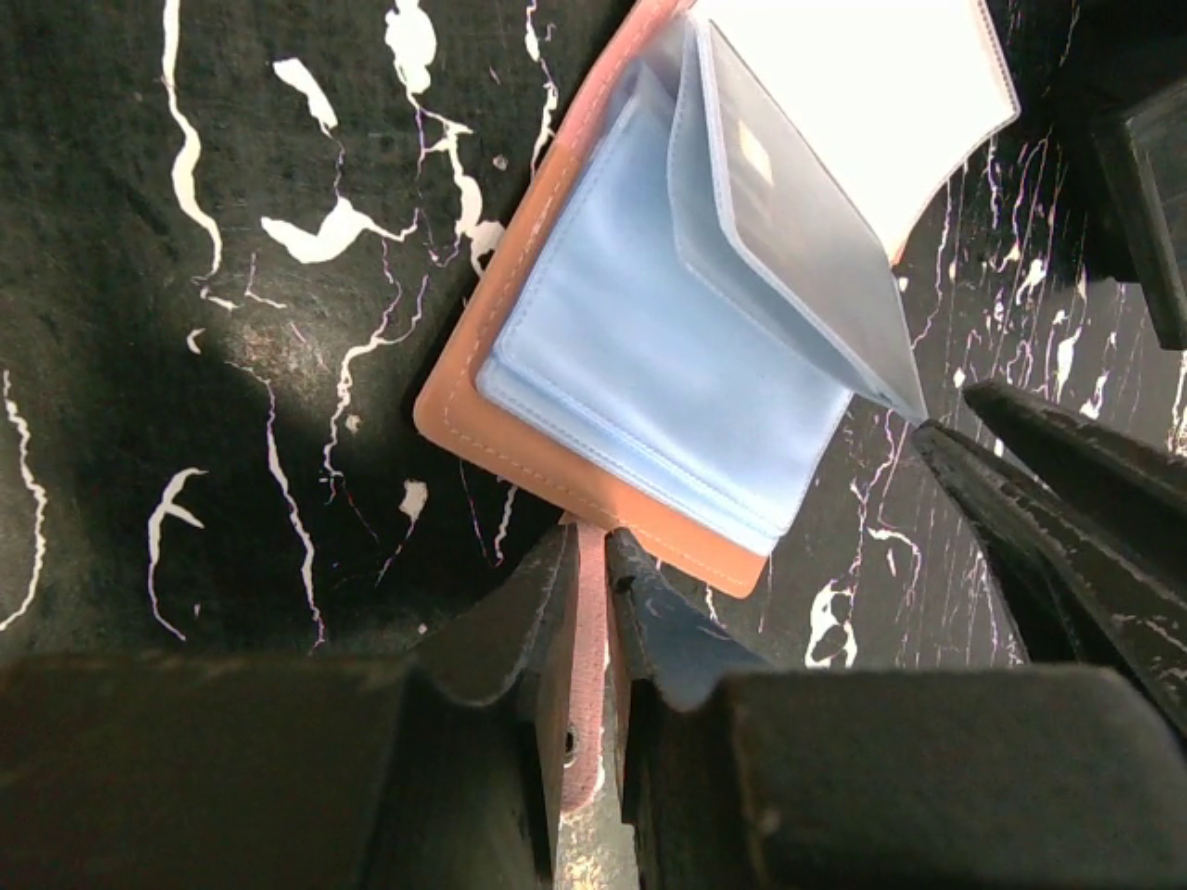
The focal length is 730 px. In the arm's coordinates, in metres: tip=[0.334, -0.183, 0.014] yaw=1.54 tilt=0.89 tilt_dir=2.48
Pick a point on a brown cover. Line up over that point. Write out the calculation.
Brown cover: at (459, 421)
Going straight down, the gripper lands at: (580, 542)
Offset right in the image ≈ -0.028 m
Offset up in the image ≈ 0.028 m
Image right, in the arm's axes = (cos(yaw), sin(yaw)) = (cos(1.54), sin(1.54)) = (0.031, 1.000)
Image up, in the arm's axes = (-sin(yaw), cos(yaw)) = (-1.000, 0.031)
Move = offset right × image right + offset up × image up = -0.028 × (0.031, 1.000) + 0.028 × (-1.000, 0.031) = (-0.029, -0.027) m
Target = tip + move = (0.334, -0.183) + (-0.029, -0.027) = (0.305, -0.210) m
Length of the move = √((-0.029)² + (-0.027)²) = 0.040 m
Lined up before the move (within 0.02 m)? 0.040 ≥ 0.02, so no
